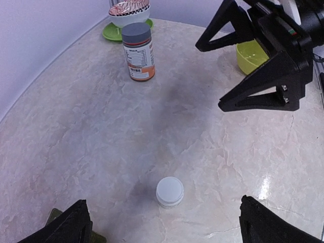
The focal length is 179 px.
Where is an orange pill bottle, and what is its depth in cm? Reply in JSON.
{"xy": [138, 51], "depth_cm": 28.9}
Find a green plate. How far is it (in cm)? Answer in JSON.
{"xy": [112, 33], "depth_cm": 45.4}
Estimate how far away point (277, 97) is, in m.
0.146
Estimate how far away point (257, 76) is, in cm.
12.2
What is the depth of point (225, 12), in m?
0.168
